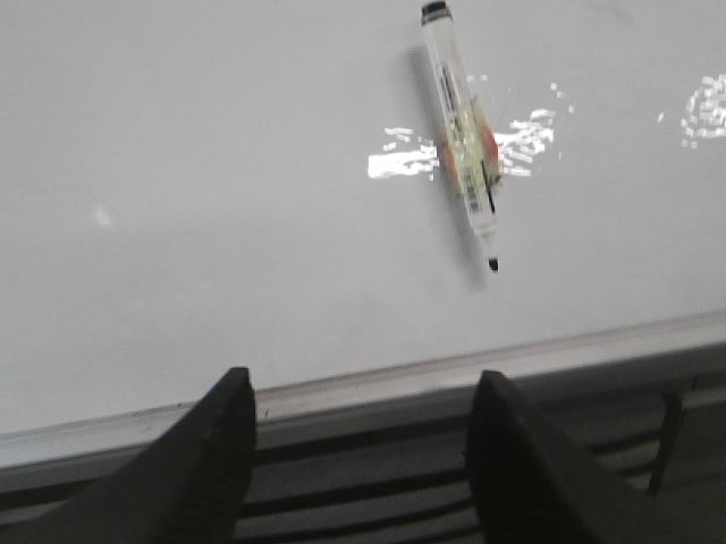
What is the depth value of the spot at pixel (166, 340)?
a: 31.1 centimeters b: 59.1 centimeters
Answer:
a
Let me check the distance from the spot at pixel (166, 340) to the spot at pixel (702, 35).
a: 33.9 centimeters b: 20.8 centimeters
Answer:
a
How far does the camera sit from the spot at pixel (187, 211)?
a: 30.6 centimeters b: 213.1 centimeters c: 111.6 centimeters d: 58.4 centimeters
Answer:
a
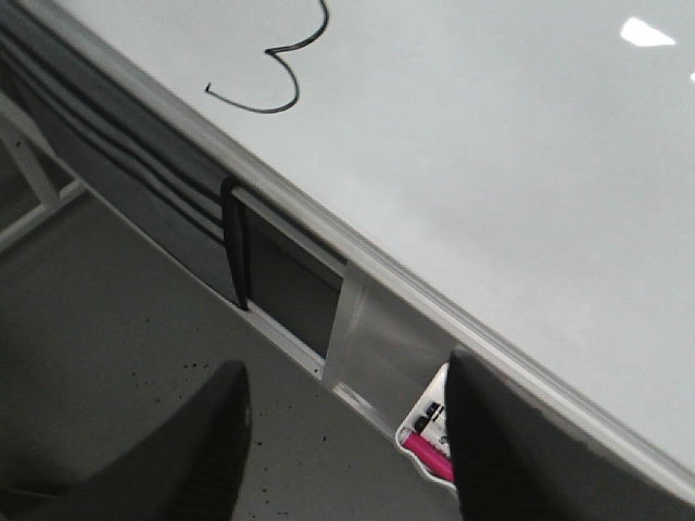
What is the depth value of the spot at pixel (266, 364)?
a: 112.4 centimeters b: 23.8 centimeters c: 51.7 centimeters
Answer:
a
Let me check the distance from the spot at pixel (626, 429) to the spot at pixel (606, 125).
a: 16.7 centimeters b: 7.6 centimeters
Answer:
a
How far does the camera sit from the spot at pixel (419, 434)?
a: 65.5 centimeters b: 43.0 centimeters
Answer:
b
